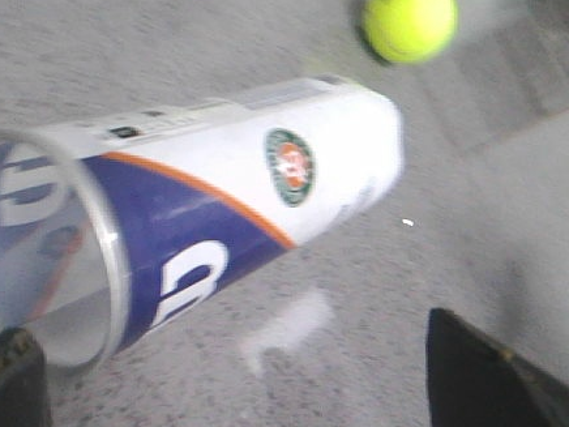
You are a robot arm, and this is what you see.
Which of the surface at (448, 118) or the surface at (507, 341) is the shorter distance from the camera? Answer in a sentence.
Pretty sure it's the surface at (507, 341).

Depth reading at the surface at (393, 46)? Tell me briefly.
49.4 cm or so.

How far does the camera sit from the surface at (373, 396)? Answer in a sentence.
Its depth is about 33.9 cm.

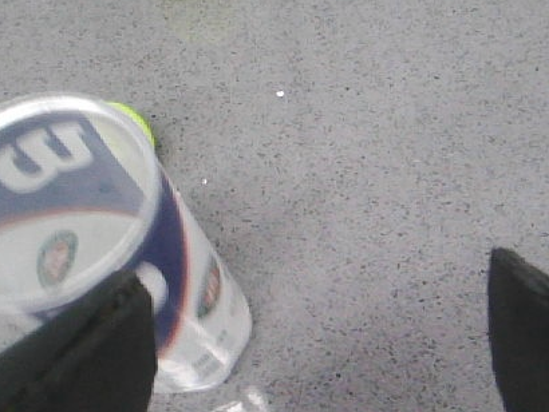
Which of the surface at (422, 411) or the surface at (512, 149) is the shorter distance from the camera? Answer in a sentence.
Pretty sure it's the surface at (422, 411).

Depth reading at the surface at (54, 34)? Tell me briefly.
52.8 cm or so.

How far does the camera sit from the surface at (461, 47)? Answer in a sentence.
Its depth is about 46.6 cm.

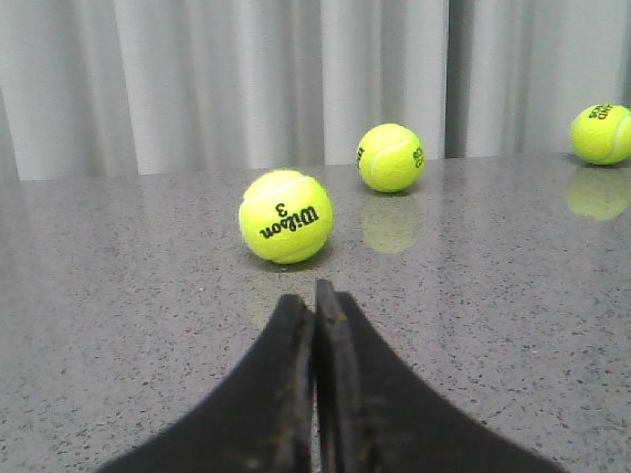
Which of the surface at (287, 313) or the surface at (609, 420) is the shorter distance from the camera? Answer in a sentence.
Pretty sure it's the surface at (287, 313).

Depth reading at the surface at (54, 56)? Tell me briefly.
62.5 cm or so.

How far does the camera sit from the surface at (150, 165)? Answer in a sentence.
Its depth is about 66.3 cm.

